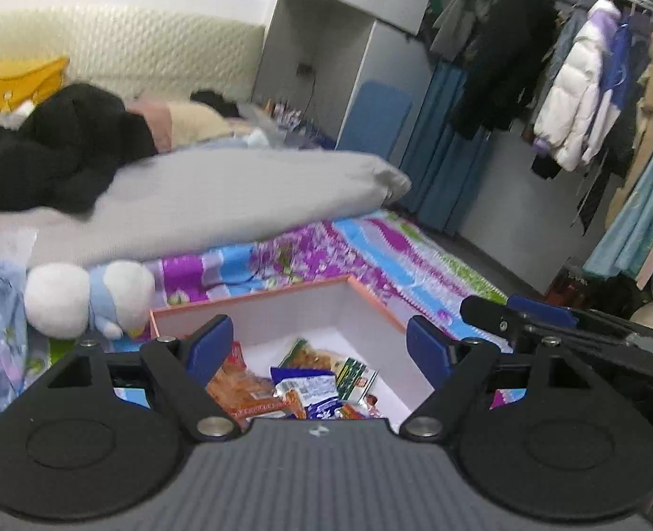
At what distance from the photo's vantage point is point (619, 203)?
0.99 meters

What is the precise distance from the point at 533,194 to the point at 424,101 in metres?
1.04

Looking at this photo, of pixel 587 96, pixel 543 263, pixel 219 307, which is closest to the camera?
pixel 219 307

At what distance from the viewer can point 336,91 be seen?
1978mm

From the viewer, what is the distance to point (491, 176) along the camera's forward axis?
7.449ft

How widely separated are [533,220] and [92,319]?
2.44 meters

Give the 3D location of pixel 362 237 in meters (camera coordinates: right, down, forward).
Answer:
(0.101, -0.077, 0.977)

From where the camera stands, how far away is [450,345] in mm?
105

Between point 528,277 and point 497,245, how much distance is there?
336mm

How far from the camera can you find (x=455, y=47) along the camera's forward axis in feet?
4.42

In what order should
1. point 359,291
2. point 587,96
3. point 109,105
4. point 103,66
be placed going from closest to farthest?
1. point 359,291
2. point 109,105
3. point 587,96
4. point 103,66

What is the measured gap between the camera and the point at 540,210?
203.5 centimetres

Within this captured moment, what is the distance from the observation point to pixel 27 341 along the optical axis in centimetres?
39.0

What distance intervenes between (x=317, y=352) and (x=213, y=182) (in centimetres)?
52.2

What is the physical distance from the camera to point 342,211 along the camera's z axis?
100.7 cm

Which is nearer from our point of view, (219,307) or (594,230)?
(219,307)

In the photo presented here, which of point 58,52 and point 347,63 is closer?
point 58,52

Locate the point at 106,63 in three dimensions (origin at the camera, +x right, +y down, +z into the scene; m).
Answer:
(-1.096, -0.979, 1.287)

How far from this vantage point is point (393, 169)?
47.28 inches

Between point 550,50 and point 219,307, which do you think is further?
point 550,50

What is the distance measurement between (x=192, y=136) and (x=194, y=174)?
0.33 meters

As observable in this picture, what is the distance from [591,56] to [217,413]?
4.734ft

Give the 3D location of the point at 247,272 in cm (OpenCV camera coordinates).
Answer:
(-15.6, 1.4, 69.5)
